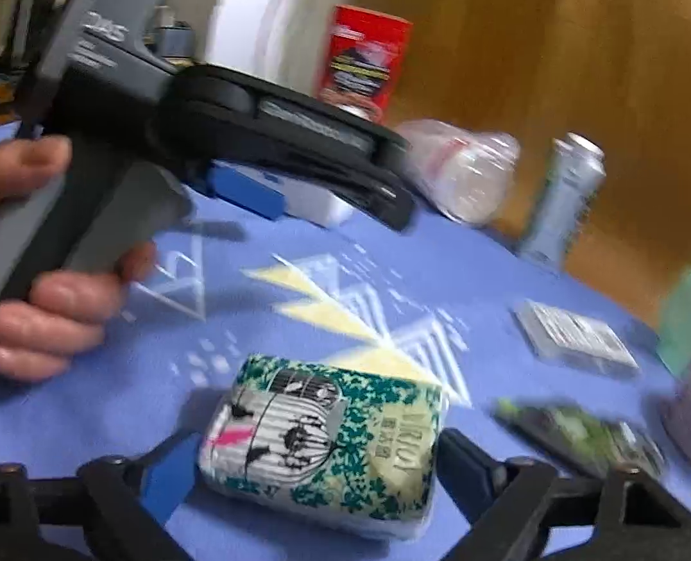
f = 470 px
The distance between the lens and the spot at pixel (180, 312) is 23 cm.
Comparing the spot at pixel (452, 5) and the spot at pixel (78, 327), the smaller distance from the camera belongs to the spot at pixel (78, 327).
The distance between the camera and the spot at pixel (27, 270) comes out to 15 cm.
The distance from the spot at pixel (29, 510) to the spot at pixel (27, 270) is 11 cm.
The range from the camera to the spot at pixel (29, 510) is 6 cm.
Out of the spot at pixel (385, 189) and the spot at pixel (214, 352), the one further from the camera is the spot at pixel (214, 352).
